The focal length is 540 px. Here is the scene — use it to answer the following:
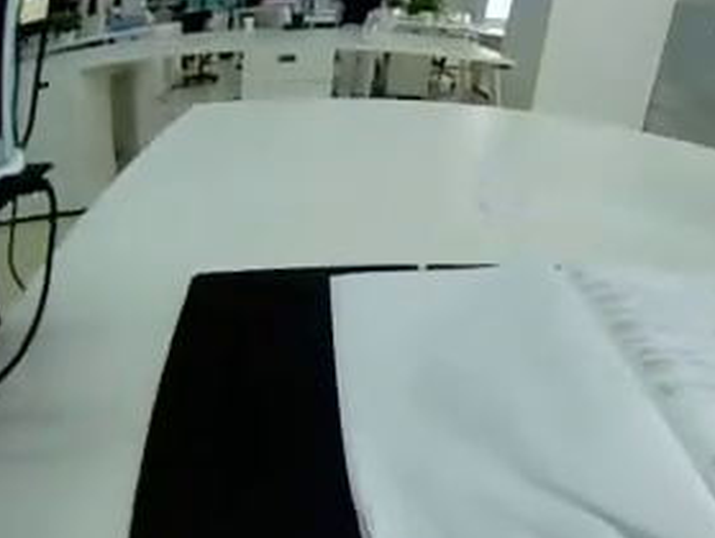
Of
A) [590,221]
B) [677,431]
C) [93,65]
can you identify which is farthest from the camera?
[93,65]

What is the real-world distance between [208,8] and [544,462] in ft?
19.935

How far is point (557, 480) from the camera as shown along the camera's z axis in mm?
241

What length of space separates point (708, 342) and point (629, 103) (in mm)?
2949

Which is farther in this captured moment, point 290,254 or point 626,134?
point 626,134

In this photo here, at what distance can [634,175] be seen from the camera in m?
0.767

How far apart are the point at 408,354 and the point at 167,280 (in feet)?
0.710

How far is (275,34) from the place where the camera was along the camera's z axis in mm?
2779

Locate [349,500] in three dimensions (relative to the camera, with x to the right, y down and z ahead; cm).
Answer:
(-0.7, 10.9, 24.2)

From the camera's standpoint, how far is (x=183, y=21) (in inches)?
207.83

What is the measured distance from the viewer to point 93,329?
370 mm

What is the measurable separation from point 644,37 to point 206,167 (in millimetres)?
2854

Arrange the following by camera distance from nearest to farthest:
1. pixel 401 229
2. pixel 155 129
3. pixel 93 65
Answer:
pixel 401 229 → pixel 93 65 → pixel 155 129

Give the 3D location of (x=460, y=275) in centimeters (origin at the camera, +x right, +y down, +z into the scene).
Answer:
(8.2, 0.5, 42.8)

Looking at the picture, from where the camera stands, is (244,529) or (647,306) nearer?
(244,529)

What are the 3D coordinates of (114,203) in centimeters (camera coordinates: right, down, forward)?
(-28.8, -8.8, 58.9)

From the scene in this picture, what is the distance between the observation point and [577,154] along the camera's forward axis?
2.710 ft

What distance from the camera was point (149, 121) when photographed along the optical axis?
10.989 ft

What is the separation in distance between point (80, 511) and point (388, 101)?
0.979 metres

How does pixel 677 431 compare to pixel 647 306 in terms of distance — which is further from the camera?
pixel 647 306

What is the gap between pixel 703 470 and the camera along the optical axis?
0.776 ft

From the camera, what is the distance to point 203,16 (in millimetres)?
5266

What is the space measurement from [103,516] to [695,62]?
152.82 inches
